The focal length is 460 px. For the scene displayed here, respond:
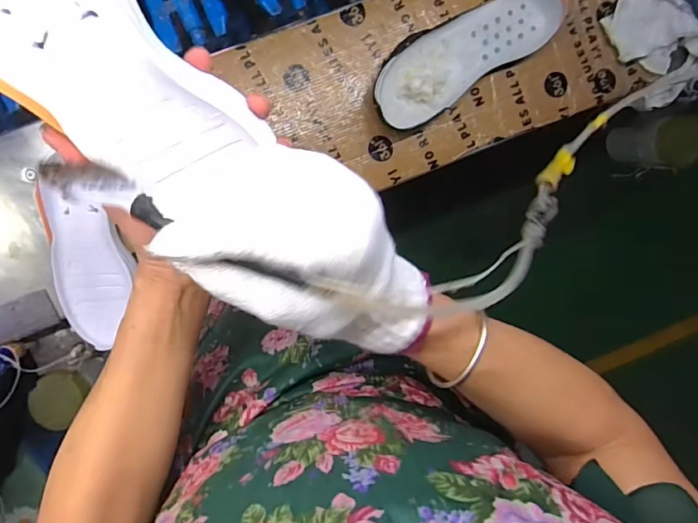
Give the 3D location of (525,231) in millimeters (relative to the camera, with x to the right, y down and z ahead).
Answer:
(136, -24, 365)

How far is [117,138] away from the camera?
0.836ft

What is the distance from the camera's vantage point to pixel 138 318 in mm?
323

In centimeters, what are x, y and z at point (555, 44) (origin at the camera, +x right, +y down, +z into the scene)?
(27.0, -28.6, 60.0)

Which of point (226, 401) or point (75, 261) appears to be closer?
point (226, 401)

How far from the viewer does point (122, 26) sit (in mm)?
212

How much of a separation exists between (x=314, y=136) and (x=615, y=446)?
0.441m

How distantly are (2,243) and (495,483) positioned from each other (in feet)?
1.980

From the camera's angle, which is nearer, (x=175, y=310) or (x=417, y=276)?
(x=417, y=276)

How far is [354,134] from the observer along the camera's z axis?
1.941 ft

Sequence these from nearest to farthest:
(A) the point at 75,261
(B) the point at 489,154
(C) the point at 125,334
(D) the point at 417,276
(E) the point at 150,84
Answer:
(E) the point at 150,84, (D) the point at 417,276, (C) the point at 125,334, (A) the point at 75,261, (B) the point at 489,154

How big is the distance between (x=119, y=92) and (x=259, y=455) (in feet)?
0.712

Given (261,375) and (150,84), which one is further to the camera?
(261,375)

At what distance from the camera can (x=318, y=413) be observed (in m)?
0.305

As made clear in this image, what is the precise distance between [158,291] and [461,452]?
0.219 meters

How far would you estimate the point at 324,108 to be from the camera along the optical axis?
1.883 feet

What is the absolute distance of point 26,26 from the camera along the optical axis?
20.3 cm

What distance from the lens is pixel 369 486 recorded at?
0.224 meters

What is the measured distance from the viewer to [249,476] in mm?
255

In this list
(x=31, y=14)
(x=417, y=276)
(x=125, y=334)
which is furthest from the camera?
(x=125, y=334)

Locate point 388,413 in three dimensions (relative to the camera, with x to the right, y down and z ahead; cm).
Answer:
(2.5, 9.7, 31.1)

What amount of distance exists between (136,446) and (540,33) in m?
0.608

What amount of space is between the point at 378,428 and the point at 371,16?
1.609ft
